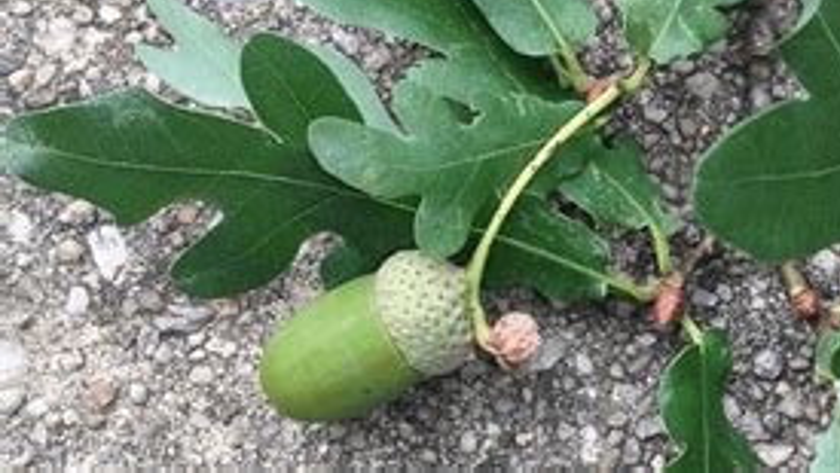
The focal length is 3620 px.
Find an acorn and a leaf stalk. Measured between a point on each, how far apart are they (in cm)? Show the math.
Acorn: pixel (371, 340), depth ~ 45.3 cm
Leaf stalk: pixel (526, 181), depth ~ 45.8 cm
Offset in the image plane ~ 2.7 cm
Depth offset = 45.8 - 45.3 = 0.5 cm
Distance = sqrt(offset in the image plane**2 + depth offset**2) = sqrt(2.7**2 + 0.5**2) = 2.7 cm
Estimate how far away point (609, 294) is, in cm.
47.4
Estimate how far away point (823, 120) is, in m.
0.416
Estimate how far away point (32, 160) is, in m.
0.443
